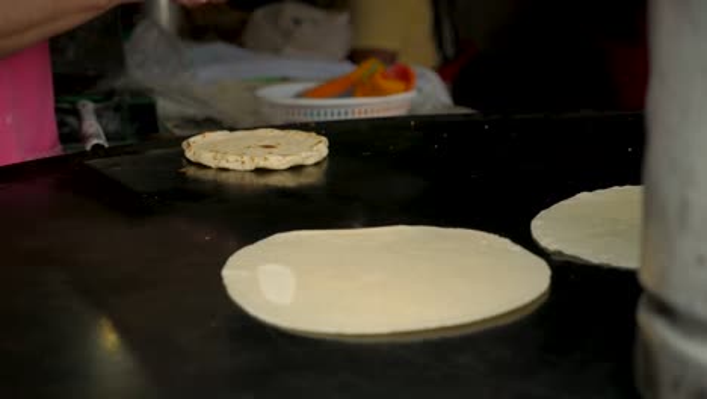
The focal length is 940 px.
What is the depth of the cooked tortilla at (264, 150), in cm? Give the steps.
Opposite edges: (182, 150), (329, 146)
Physical span ≈ 23.0 cm
Apparent span = √((329 - 182)² + (150 - 146)²) = 147 px
Distance from the camera = focal length × physical span / apparent span = 940 × 23.0 / 147 = 147.1 cm
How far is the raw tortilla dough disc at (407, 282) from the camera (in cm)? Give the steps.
Opposite edges: (223, 286), (551, 270)
Physical span ≈ 34.4 cm
Apparent span = √((551 - 223)² + (286 - 270)²) = 328 px
Distance from the camera = focal length × physical span / apparent span = 940 × 34.4 / 328 = 98.6 cm
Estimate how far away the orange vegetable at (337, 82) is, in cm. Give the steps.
Opposite edges: (305, 98), (379, 61)
Physical span ≈ 20.9 cm
Apparent span = √((379 - 305)² + (98 - 61)²) = 83 px
Distance from the camera = focal length × physical span / apparent span = 940 × 20.9 / 83 = 236.7 cm
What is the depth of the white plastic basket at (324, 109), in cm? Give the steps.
Opposite edges: (260, 100), (416, 94)
Physical span ≈ 36.8 cm
Apparent span = √((416 - 260)² + (100 - 94)²) = 156 px
Distance from the camera = focal length × physical span / apparent span = 940 × 36.8 / 156 = 221.7 cm
